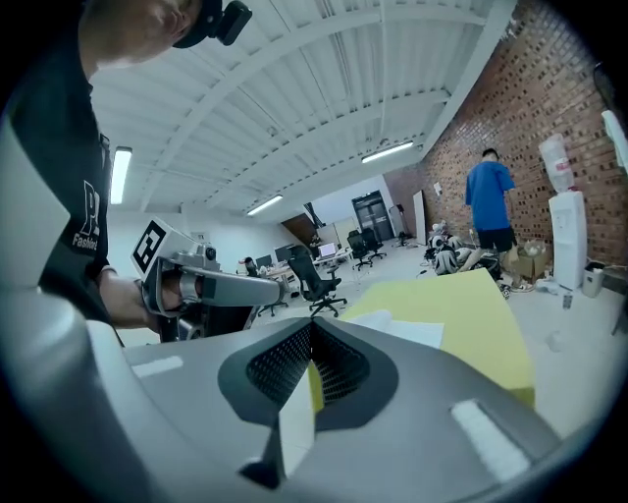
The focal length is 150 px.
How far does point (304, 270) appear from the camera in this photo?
2.03 m

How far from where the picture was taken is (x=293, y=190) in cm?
417.8

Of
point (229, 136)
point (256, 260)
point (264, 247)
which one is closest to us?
point (229, 136)

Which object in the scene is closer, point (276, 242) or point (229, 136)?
point (229, 136)

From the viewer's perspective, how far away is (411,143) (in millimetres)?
2399

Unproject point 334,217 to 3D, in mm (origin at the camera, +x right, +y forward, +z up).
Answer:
(731, 5441, 1073)

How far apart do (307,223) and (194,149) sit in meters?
4.01

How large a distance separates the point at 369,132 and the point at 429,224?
3.63 meters

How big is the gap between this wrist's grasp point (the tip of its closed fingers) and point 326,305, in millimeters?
2289

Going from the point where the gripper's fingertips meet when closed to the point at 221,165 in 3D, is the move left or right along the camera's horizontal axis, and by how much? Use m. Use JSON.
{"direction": "left", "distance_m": 1.664}

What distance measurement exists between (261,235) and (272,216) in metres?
0.77

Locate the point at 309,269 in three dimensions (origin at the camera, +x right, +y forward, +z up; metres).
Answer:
(-0.067, 2.018, -0.320)

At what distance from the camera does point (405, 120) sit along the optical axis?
7.131ft

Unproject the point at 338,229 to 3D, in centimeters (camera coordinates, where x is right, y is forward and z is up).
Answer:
(87.2, 543.0, 63.0)

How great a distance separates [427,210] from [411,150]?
199.4 centimetres

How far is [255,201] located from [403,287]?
15.086 feet

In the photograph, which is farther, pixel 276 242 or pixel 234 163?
pixel 276 242

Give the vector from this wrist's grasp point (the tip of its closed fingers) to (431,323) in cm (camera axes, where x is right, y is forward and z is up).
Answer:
(34.9, 23.4, -17.4)

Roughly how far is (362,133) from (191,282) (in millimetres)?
3437

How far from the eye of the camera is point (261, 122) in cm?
165.3

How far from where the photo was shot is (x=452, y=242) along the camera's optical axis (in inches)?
93.17

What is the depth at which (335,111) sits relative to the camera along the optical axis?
1796 mm

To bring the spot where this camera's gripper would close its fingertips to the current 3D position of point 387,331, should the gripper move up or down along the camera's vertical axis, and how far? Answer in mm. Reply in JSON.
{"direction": "down", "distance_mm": 209}

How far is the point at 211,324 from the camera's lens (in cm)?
15.2

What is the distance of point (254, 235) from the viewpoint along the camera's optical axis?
4.73 metres

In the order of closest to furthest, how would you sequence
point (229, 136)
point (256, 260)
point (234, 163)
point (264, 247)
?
point (229, 136), point (234, 163), point (256, 260), point (264, 247)
